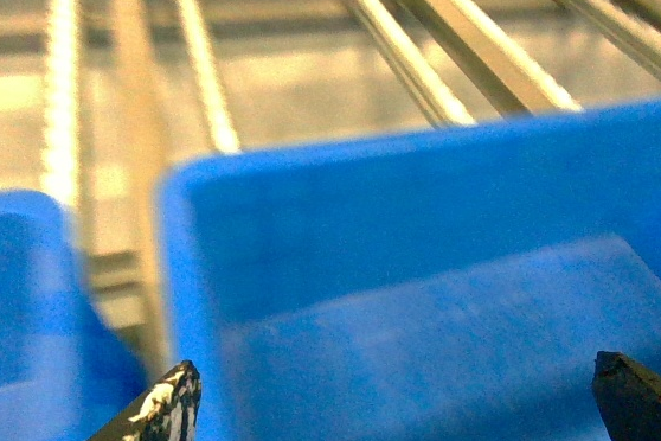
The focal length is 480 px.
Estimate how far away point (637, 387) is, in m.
0.089
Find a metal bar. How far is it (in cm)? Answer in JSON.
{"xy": [441, 107], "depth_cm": 63.2}
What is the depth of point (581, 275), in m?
0.444
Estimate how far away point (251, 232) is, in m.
0.280
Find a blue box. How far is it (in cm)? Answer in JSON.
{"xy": [397, 304], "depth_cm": 39.6}
